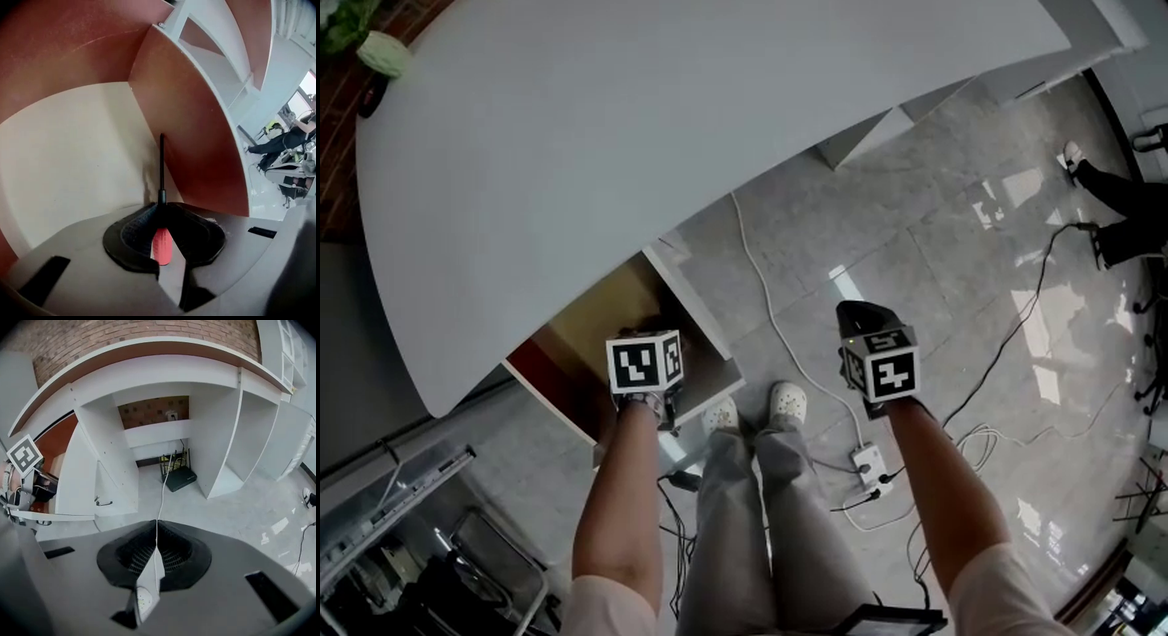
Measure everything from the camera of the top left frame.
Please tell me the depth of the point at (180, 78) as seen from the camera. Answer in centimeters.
6.6cm.
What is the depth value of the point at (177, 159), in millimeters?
113mm.
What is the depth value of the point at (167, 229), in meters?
About 0.097m from the camera.
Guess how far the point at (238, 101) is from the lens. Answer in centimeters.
That's 51.1cm.
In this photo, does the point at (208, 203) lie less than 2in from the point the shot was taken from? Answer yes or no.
no
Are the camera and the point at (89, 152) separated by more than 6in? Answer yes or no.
no
